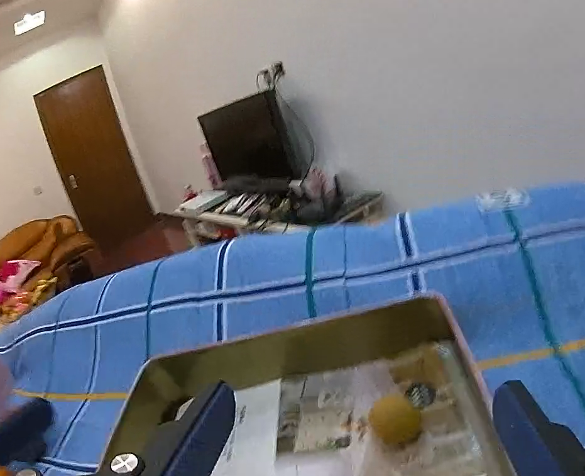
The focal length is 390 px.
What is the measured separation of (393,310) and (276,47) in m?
1.734

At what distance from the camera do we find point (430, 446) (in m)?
0.164

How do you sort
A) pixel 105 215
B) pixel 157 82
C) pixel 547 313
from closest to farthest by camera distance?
pixel 547 313 → pixel 157 82 → pixel 105 215

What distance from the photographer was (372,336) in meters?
0.225

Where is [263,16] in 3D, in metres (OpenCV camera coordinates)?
(-0.180, -1.056, 1.630)

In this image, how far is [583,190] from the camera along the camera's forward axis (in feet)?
0.749

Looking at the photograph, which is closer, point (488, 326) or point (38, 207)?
point (488, 326)

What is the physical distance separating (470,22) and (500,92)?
23.9cm

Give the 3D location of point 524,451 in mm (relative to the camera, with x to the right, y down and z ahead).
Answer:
(56, 52, 72)

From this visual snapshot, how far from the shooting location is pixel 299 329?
22.7 cm

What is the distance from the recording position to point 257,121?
1792 millimetres

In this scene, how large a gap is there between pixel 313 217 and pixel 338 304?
47.69 inches

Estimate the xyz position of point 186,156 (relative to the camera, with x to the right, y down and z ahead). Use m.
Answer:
(-0.879, -0.670, 3.054)

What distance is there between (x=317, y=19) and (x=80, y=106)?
3.598 meters

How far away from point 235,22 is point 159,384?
6.594 feet

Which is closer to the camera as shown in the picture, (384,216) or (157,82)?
(384,216)

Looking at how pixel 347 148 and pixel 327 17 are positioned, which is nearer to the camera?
pixel 327 17

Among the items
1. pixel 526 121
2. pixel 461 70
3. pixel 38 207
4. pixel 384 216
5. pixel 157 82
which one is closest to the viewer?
pixel 526 121

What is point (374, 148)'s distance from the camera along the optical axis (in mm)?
1492

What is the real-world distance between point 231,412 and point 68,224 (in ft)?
13.259

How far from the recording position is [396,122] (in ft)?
4.425

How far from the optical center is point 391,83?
1282 millimetres

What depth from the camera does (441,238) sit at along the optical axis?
0.833 feet
